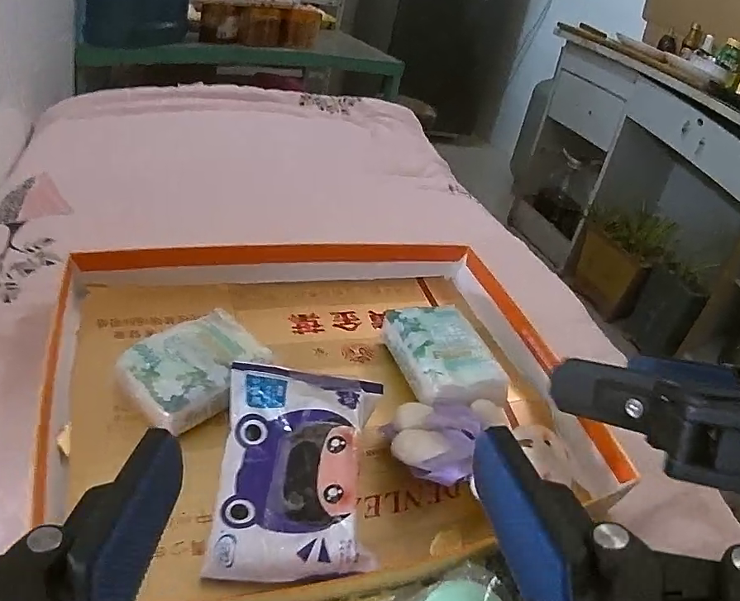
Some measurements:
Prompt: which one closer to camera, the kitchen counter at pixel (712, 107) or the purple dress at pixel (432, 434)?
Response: the purple dress

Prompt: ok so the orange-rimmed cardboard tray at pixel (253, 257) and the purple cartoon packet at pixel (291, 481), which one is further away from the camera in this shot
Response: the orange-rimmed cardboard tray

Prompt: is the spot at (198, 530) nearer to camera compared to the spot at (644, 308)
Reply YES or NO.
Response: YES

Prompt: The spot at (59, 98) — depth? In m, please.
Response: 0.760 m

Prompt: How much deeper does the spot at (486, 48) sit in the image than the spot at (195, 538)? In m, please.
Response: 2.060 m

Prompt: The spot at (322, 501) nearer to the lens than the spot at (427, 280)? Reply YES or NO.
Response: YES

